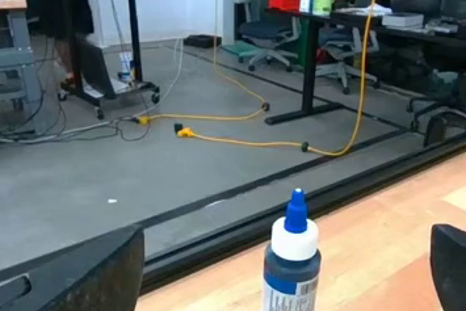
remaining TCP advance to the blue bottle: 115 mm
